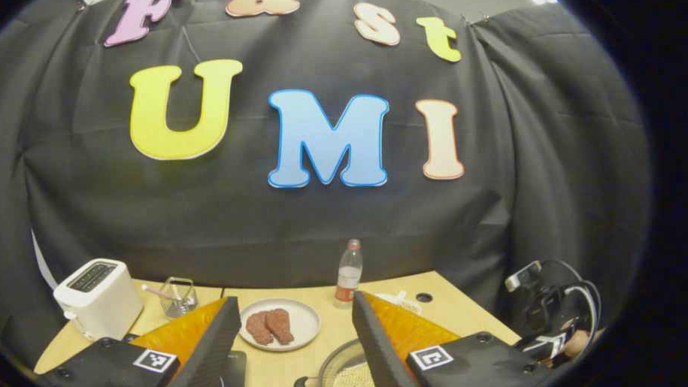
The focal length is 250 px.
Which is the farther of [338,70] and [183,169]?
[338,70]

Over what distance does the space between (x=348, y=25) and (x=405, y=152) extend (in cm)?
50.6

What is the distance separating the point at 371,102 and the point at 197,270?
0.79 metres

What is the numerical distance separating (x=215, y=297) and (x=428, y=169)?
0.80m

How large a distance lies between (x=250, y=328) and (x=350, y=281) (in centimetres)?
29.3

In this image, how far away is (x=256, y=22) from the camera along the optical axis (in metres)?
0.52

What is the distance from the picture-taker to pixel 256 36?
53.4 centimetres

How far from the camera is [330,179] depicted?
66.9 cm

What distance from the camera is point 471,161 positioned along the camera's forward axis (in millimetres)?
813

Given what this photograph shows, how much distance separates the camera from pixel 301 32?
0.57m

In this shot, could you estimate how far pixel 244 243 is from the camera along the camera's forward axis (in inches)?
25.28

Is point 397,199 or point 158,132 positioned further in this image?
point 397,199

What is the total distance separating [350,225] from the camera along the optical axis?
71.5 centimetres

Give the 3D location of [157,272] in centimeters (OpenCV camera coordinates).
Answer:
(-58.7, 30.6, 57.0)

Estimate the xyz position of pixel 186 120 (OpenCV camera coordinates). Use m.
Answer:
(-0.419, -0.231, 0.523)

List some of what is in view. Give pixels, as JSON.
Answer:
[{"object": "pot", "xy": [335, 377]}]

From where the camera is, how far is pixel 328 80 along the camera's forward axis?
0.62m

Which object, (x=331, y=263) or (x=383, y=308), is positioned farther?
(x=331, y=263)
